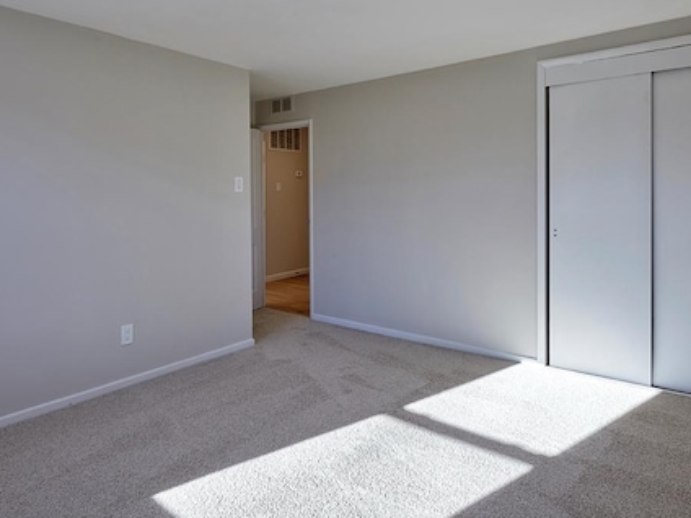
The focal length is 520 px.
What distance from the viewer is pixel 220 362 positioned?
3.91 m

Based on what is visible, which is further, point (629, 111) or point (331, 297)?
point (331, 297)

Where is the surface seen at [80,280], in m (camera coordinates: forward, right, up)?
(3.16, -1.60, -0.13)

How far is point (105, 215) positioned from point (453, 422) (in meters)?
2.42

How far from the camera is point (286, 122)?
5176mm

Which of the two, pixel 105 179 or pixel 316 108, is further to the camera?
pixel 316 108

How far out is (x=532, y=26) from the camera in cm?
313

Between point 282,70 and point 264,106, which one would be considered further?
point 264,106

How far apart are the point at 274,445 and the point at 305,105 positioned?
3.40 m

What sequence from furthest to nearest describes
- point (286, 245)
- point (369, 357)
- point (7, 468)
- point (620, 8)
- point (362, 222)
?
1. point (286, 245)
2. point (362, 222)
3. point (369, 357)
4. point (620, 8)
5. point (7, 468)

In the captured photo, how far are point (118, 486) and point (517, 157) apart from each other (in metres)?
3.15

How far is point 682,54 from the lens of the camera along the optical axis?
3009 millimetres

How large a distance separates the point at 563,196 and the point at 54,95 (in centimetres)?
324

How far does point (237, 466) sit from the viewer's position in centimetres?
240

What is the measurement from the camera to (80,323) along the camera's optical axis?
318 centimetres

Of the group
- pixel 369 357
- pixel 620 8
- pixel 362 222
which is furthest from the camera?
pixel 362 222

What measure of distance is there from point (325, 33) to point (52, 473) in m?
2.77

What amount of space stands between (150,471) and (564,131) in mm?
3179

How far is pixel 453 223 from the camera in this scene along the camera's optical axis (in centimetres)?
412

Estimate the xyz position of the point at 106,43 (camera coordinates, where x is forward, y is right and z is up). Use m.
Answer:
(3.17, -1.48, 1.34)

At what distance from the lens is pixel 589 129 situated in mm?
3397

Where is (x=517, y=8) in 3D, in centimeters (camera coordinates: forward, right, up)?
(282, 95, 138)

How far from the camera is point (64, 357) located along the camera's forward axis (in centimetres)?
311
